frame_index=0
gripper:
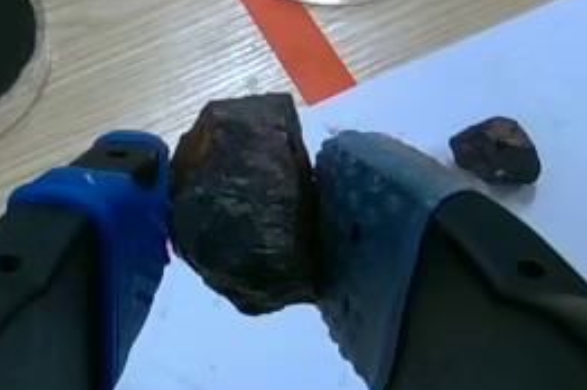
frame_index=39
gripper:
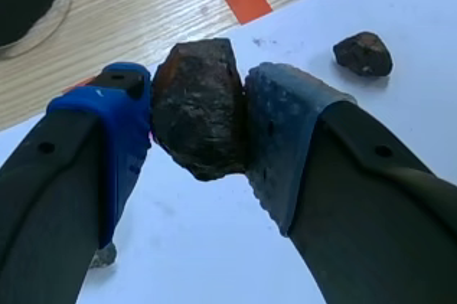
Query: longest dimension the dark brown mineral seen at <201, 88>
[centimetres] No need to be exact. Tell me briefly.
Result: About 3 cm, I think.
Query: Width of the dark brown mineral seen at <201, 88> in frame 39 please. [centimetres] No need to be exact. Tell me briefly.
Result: Best guess: 2 cm.
